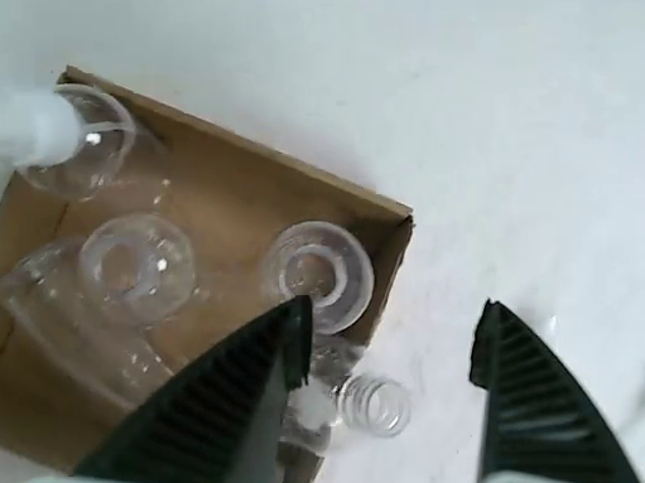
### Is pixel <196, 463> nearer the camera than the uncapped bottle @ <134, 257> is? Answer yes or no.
yes

